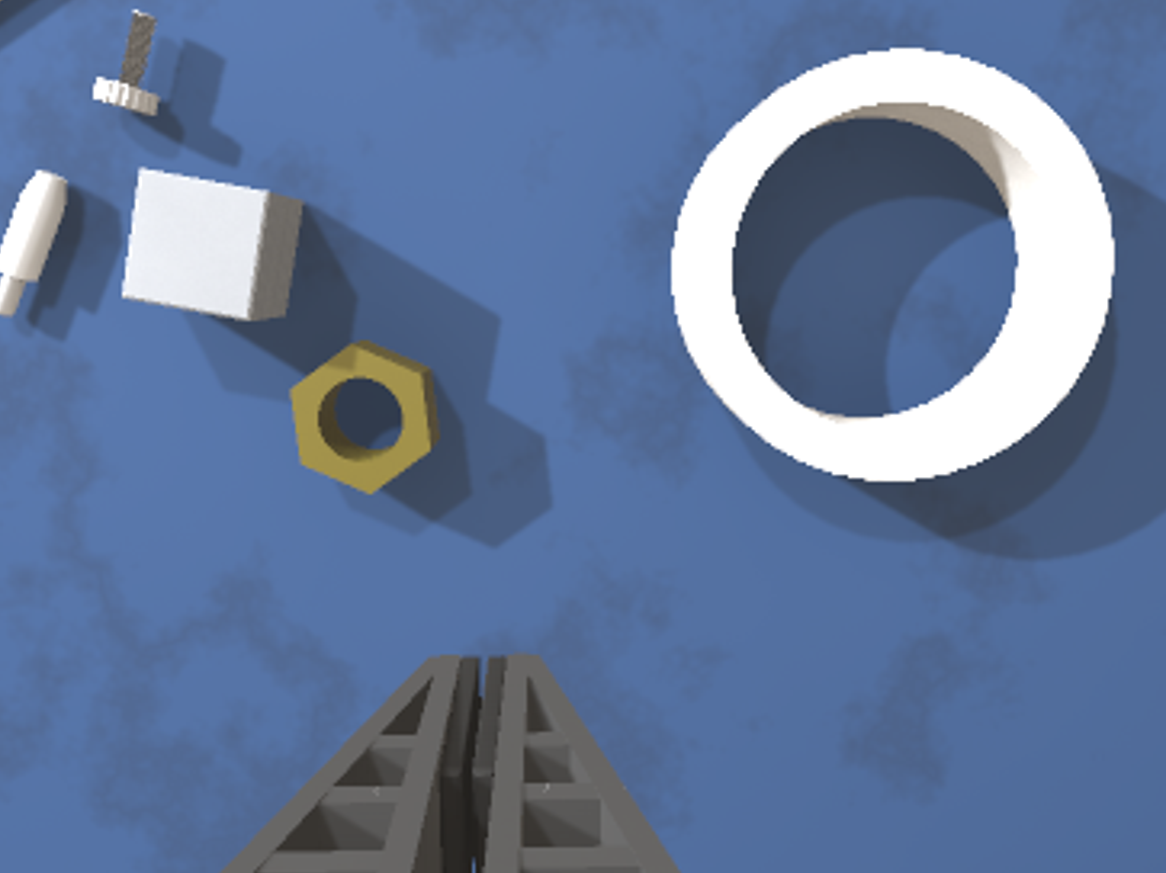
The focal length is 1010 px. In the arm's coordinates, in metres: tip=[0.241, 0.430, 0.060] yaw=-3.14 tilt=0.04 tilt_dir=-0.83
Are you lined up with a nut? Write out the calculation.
Nut: pixel (326, 428)
Going straight down, the gripper lands at: (530, 492)
Gap right in the picture ≈ -0.050 m
Gap up in the picture ≈ 0.019 m
Picture right, in the arm's axes = (cos(yaw), sin(yaw)) = (cos(-3.14), sin(-3.14)) = (-1.000, -0.002)
Picture up, in the arm's axes = (-sin(yaw), cos(yaw)) = (0.002, -1.000)
Move = gap right · picture right + gap up · picture up = -0.050 · (-1.000, -0.002) + 0.019 · (0.002, -1.000) = (0.050, -0.019) m
Target = tip + move = (0.241, 0.430) + (0.050, -0.019) = (0.291, 0.411) m
Length of the move = √(0.050² + (-0.019)²) = 0.053 m
Lined up (within 0.02 m)? 0.053 ≥ 0.02, so no
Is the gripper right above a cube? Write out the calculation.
Cube: pixel (210, 248)
Going straight down, the gripper lands at: (530, 492)
Gap right in the picture ≈ -0.070 m
Gap up in the picture ≈ 0.063 m
Picture right, in the arm's axes = (cos(yaw), sin(yaw)) = (cos(-3.14), sin(-3.14)) = (-1.000, -0.002)
Picture up, in the arm's axes = (-sin(yaw), cos(yaw)) = (0.002, -1.000)
Move = gap right · picture right + gap up · picture up = -0.070 · (-1.000, -0.002) + 0.063 · (0.002, -1.000) = (0.070, -0.063) m
Target = tip + move = (0.241, 0.430) + (0.070, -0.063) = (0.311, 0.367) m
Length of the move = √(0.070² + (-0.063)²) = 0.094 m
Lined up (within 0.02 m)? 0.094 ≥ 0.02, so no
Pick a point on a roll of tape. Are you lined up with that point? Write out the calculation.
Roll of tape: pixel (1045, 245)
Going straight down, the gripper lands at: (530, 492)
Gap right in the picture ≈ 0.123 m
Gap up in the picture ≈ 0.063 m
Picture right, in the arm's axes = (cos(yaw), sin(yaw)) = (cos(-3.14), sin(-3.14)) = (-1.000, -0.002)
Picture up, in the arm's axes = (-sin(yaw), cos(yaw)) = (0.002, -1.000)
Move = gap right · picture right + gap up · picture up = 0.123 · (-1.000, -0.002) + 0.063 · (0.002, -1.000) = (-0.123, -0.063) m
Target = tip + move = (0.241, 0.430) + (-0.123, -0.063) = (0.118, 0.367) m
Length of the move = √((-0.123)² + (-0.063)²) = 0.138 m
Lined up (within 0.02 m)? 0.138 ≥ 0.02, so no
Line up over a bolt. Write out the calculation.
Bolt: pixel (133, 72)
Going straight down, the gripper lands at: (530, 492)
Gap right in the picture ≈ -0.095 m
Gap up in the picture ≈ 0.107 m
Picture right, in the arm's axes = (cos(yaw), sin(yaw)) = (cos(-3.14), sin(-3.14)) = (-1.000, -0.002)
Picture up, in the arm's axes = (-sin(yaw), cos(yaw)) = (0.002, -1.000)
Move = gap right · picture right + gap up · picture up = -0.095 · (-1.000, -0.002) + 0.107 · (0.002, -1.000) = (0.095, -0.107) m
Target = tip + move = (0.241, 0.430) + (0.095, -0.107) = (0.336, 0.323) m
Length of the move = √(0.095² + (-0.107)²) = 0.143 m
Lined up to begin with (within 0.02 m)? 0.143 ≥ 0.02, so no
